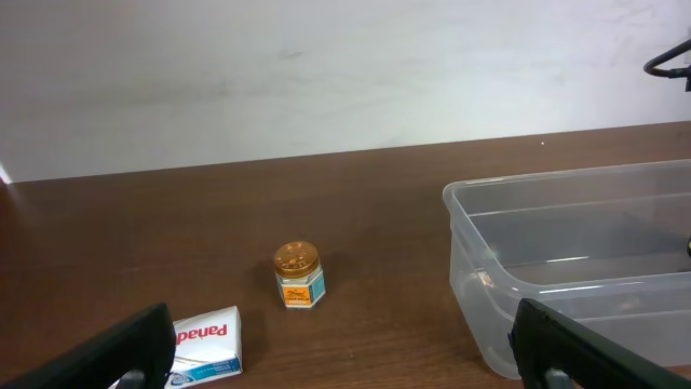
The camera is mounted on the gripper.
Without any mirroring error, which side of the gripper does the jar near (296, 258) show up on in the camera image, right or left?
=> left
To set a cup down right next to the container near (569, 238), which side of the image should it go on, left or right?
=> right
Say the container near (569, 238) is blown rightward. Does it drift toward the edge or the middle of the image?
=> the edge
